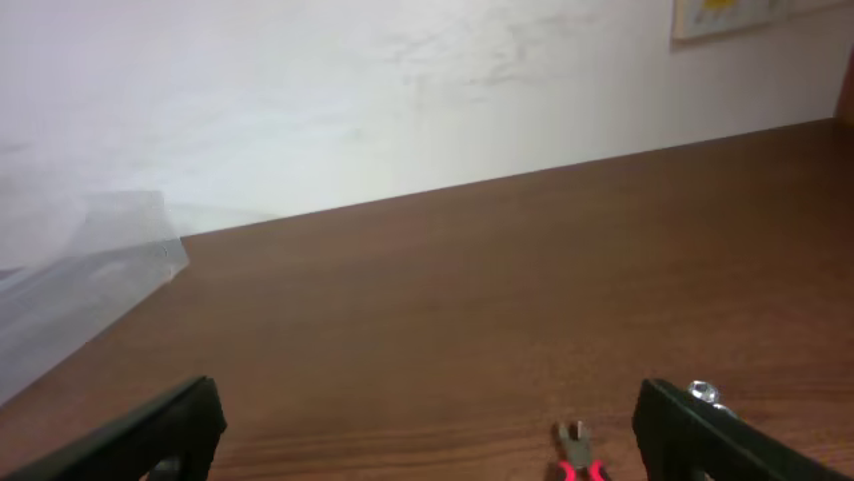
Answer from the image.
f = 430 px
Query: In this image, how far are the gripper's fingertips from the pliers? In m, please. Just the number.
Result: 0.20
